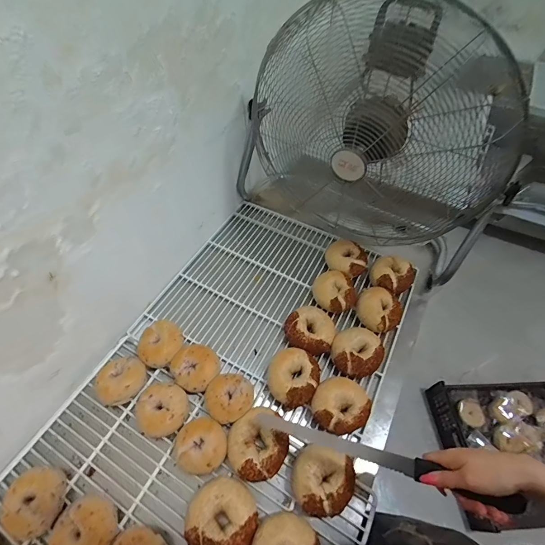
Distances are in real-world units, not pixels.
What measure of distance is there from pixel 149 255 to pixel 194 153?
0.24 meters

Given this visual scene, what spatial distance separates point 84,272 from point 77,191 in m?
0.15

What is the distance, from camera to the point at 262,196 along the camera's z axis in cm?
96.6

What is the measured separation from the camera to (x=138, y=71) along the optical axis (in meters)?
0.47

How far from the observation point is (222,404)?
0.61 m

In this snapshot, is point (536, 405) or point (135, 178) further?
point (536, 405)

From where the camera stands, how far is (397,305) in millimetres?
735

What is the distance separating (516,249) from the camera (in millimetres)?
1557

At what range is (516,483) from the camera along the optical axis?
365 millimetres

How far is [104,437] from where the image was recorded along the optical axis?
61.1 cm

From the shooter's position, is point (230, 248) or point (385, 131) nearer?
point (385, 131)

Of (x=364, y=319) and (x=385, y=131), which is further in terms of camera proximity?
(x=364, y=319)

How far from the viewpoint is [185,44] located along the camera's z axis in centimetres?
52.1

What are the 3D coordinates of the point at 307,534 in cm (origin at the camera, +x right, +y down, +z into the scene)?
(5.4, 40.6, 50.8)

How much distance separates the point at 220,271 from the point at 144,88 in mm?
454

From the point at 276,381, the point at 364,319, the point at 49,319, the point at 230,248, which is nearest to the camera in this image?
the point at 49,319

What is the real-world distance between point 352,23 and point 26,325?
2.469ft

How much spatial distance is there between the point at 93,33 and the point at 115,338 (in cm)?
56.6

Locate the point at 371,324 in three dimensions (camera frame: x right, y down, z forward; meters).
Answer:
(0.222, 0.116, 0.727)

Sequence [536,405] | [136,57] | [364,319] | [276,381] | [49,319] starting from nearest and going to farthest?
[136,57]
[49,319]
[276,381]
[364,319]
[536,405]

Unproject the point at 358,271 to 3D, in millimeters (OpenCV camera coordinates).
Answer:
(217, -3, 814)

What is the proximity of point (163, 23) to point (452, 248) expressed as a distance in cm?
80.9

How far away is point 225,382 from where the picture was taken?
635 mm
